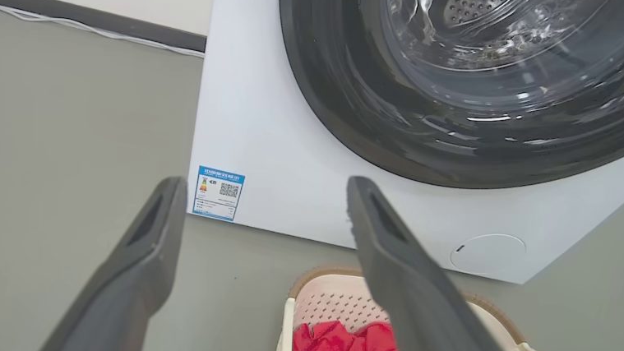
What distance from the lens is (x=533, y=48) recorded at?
1.604 ft

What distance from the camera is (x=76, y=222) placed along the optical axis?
0.639m

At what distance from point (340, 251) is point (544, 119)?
1.272 ft

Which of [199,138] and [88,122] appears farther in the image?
[88,122]

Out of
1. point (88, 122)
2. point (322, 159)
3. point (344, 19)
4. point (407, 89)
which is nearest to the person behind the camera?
point (344, 19)

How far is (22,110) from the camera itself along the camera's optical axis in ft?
2.493

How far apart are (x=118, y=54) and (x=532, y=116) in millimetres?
918

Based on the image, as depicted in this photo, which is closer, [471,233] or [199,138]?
[199,138]

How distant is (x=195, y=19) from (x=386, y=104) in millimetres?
744

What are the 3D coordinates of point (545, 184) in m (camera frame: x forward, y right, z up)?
(0.599, 0.327, -0.011)

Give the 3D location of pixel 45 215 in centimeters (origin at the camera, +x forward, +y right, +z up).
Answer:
(63.0, -43.7, -6.8)

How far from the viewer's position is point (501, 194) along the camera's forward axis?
2.024ft

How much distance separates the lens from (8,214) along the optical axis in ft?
2.005

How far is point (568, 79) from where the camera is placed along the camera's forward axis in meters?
0.497

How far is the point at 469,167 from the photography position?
550mm

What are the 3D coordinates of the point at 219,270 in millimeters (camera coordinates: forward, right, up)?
(655, -148, -151)

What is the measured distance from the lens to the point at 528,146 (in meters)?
0.529

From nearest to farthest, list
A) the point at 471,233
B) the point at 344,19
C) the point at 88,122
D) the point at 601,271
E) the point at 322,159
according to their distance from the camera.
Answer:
1. the point at 344,19
2. the point at 322,159
3. the point at 471,233
4. the point at 88,122
5. the point at 601,271

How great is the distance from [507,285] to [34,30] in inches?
48.68

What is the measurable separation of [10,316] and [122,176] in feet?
0.926

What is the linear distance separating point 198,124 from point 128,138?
1.082ft

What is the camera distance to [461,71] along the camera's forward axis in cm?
50.5

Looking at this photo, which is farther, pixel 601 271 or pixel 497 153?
pixel 601 271
